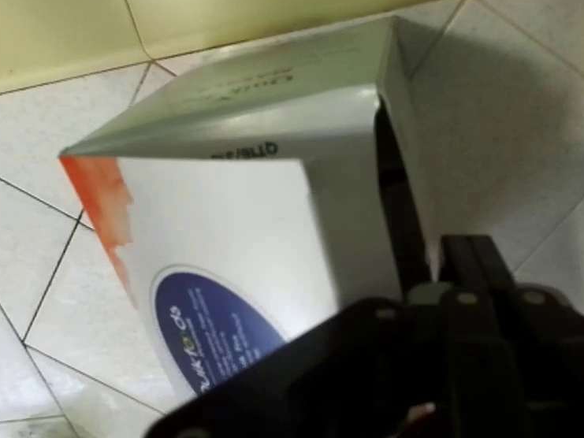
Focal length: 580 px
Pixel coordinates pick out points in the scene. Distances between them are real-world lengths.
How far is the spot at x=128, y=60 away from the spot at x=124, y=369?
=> Somewhere around 0.207 m.
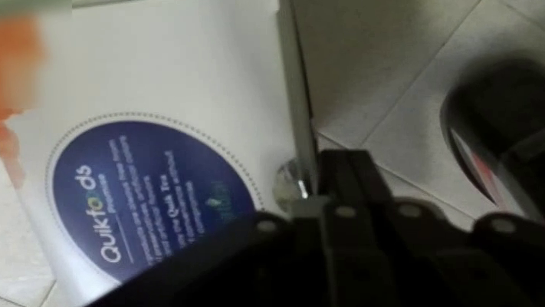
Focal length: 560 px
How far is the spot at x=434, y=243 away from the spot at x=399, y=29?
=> Somewhere around 0.192 m.
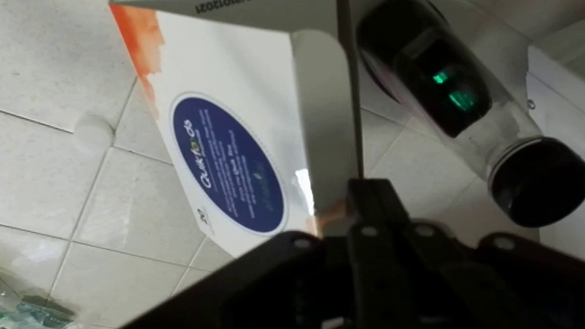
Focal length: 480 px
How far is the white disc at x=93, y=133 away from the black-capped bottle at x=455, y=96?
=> Somewhere around 0.258 m.
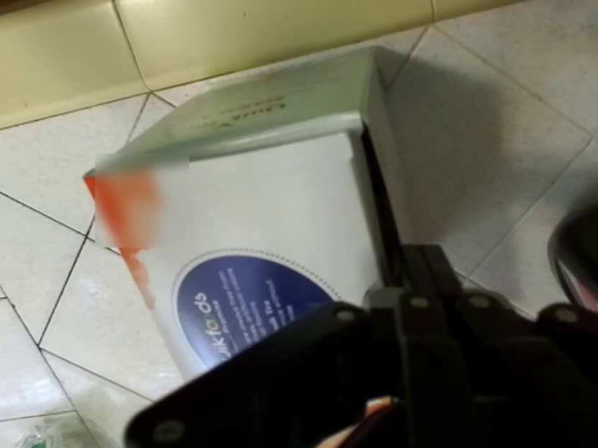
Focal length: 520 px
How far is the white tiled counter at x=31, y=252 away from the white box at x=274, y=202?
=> Somewhere around 0.249 m.
